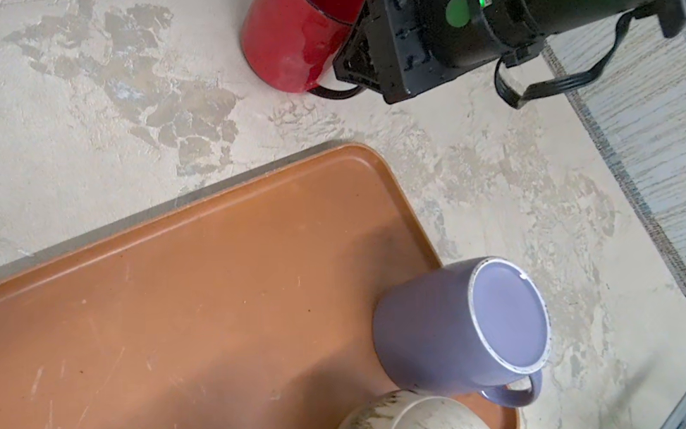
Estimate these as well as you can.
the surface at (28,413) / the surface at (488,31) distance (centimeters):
32
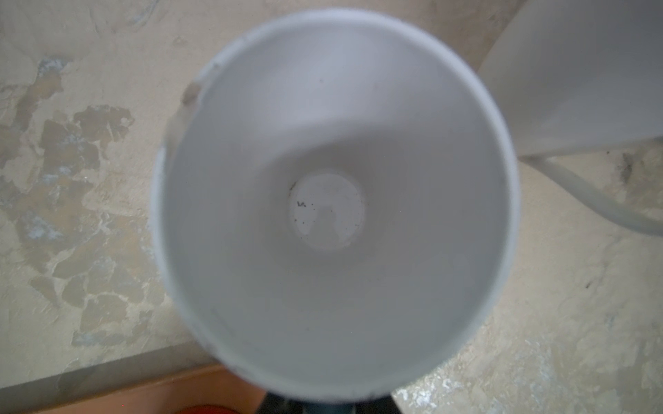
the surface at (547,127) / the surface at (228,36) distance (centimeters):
19
